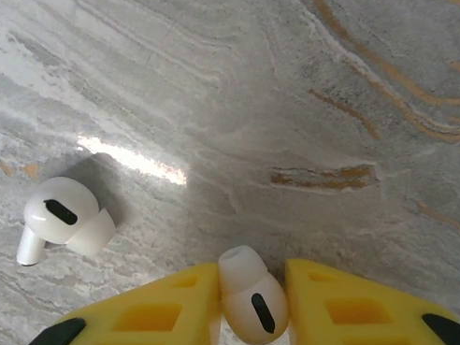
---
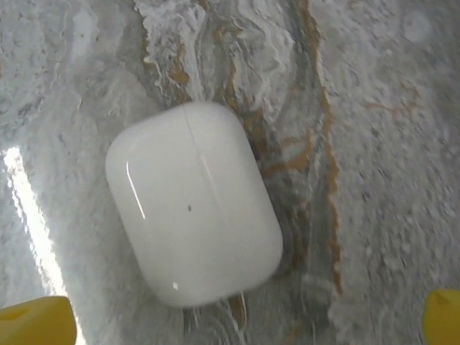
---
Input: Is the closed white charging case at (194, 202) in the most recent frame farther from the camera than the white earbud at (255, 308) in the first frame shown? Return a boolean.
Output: true
